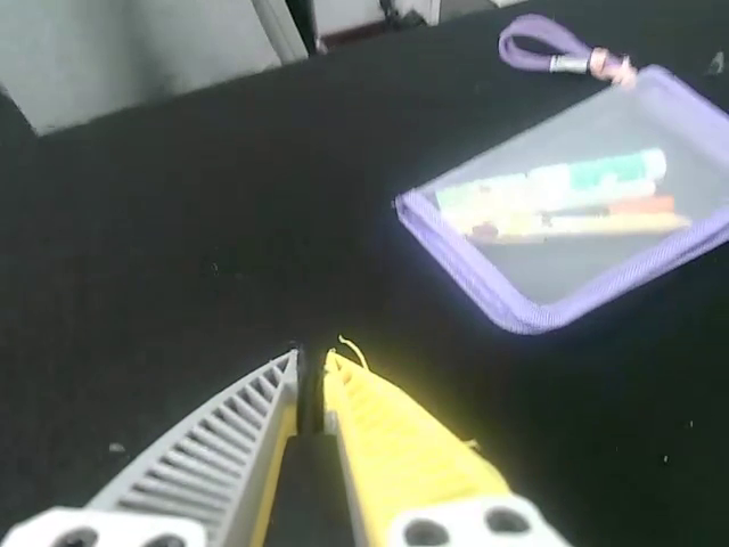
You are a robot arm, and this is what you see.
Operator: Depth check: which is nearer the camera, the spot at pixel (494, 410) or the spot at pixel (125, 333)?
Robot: the spot at pixel (494, 410)
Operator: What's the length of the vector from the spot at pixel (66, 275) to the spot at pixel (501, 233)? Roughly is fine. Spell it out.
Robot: twenty-nine centimetres
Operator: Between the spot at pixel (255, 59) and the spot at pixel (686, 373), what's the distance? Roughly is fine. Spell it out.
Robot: fifty-seven centimetres
